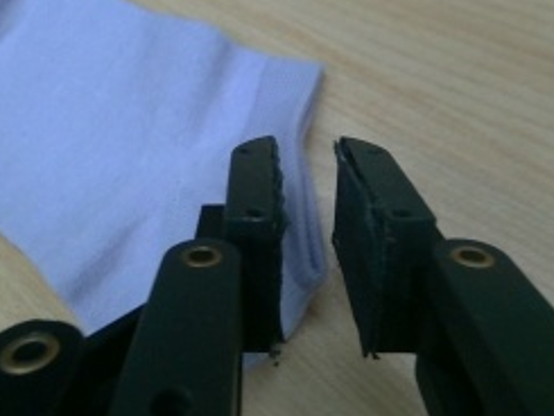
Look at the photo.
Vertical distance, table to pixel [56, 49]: 0 millimeters
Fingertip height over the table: 18 millimeters
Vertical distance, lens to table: 123 millimeters
